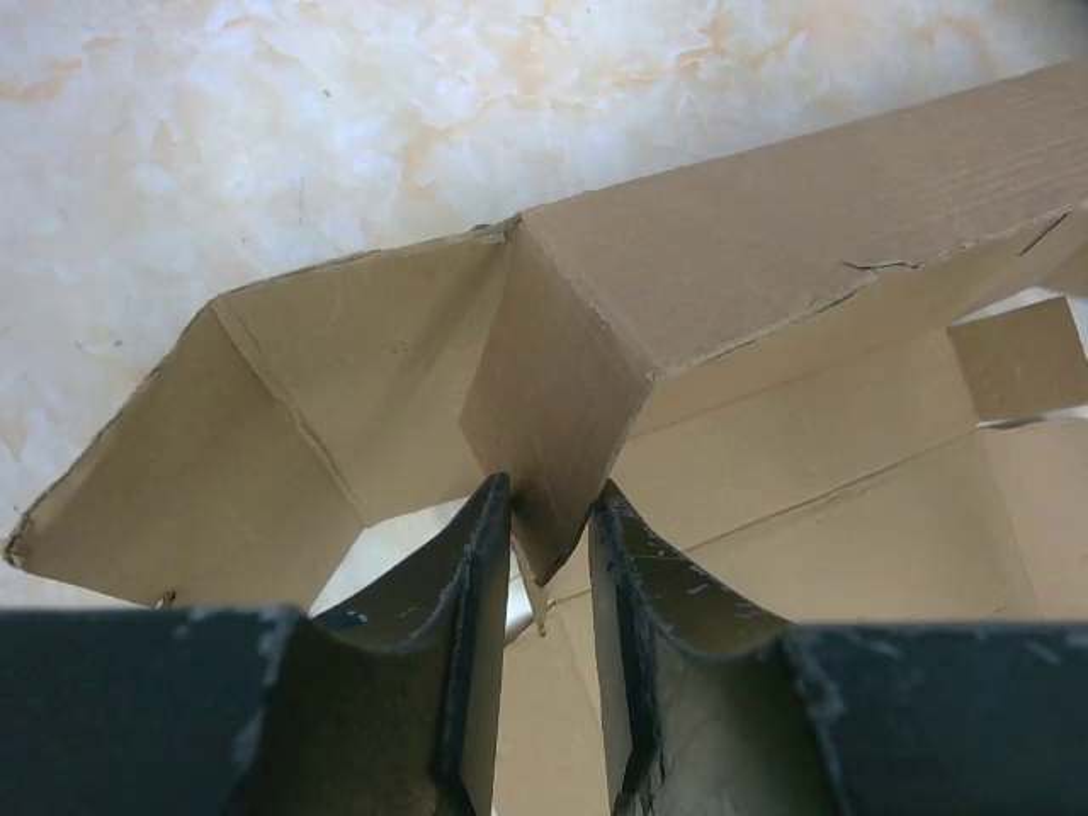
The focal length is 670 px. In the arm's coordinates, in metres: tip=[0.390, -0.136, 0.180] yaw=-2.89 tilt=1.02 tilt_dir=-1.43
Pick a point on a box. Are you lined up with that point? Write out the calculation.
Box: pixel (731, 335)
Spot straight below the gripper: (555, 494)
Offset right in the image ≈ 0.026 m
Offset up in the image ≈ 0.029 m
Image right, in the arm's axes = (cos(yaw), sin(yaw)) = (cos(-2.89), sin(-2.89)) = (-0.969, -0.249)
Image up, in the arm's axes = (-sin(yaw), cos(yaw)) = (0.249, -0.969)
Move = offset right * image right + offset up * image up = 0.026 * (-0.969, -0.249) + 0.029 * (0.249, -0.969) = (-0.018, -0.035) m
Target = tip + move = (0.390, -0.136) + (-0.018, -0.035) = (0.372, -0.171) m
Distance to move = sqrt((-0.018)^2 + (-0.035)^2) = 0.039 m
Lined up (within 0.02 m)? 0.039 >= 0.02, so no
